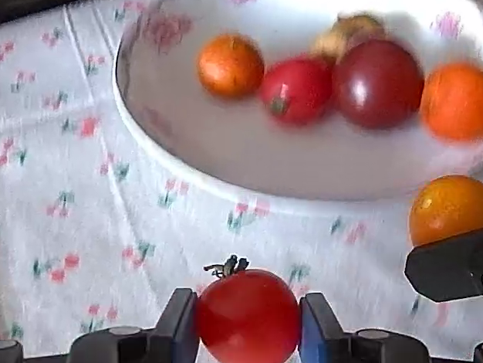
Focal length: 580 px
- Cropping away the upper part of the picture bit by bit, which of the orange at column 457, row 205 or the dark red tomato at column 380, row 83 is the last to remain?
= the orange
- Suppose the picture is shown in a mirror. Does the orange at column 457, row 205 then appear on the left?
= yes
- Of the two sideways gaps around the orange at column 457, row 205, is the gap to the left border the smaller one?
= no
